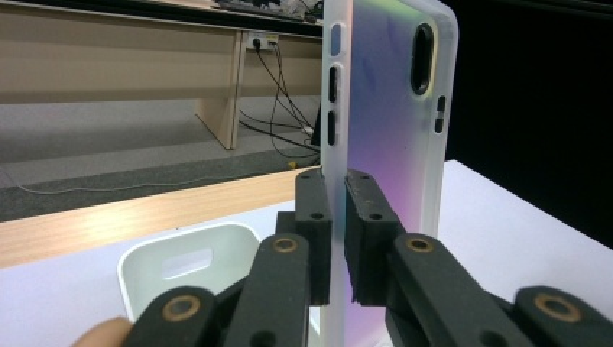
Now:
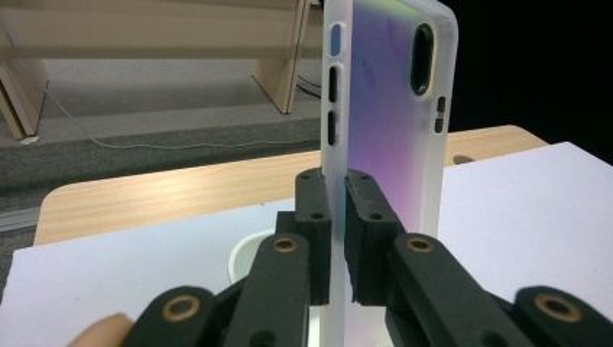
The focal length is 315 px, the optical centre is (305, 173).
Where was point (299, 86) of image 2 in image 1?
[243, 122]
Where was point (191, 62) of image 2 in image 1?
[132, 104]
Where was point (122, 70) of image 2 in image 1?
[55, 113]
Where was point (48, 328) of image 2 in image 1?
out of view
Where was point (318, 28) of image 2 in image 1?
[258, 68]
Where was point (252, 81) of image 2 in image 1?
[195, 120]
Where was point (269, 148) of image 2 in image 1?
[214, 183]
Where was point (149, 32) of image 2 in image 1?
[84, 76]
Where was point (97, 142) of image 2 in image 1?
[25, 189]
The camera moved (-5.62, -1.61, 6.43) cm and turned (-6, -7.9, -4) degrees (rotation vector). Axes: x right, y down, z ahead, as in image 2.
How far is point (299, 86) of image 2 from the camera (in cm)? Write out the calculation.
Match in image 1: (243, 122)
Lens distortion: small
Without the rotation = (243, 122) rotated by (6, 7.9, 4) degrees = (291, 86)
Disparity in x = 291 - 299 = -8 px, too small to triangulate
Estimated depth ~ 205.2 cm
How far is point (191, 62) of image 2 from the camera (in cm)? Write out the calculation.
Match in image 1: (132, 104)
Lens distortion: small
Without the rotation = (132, 104) rotated by (6, 7.9, 4) degrees = (187, 64)
Disparity in x = 187 - 191 = -4 px, too small to triangulate
Estimated depth ~ 205.8 cm
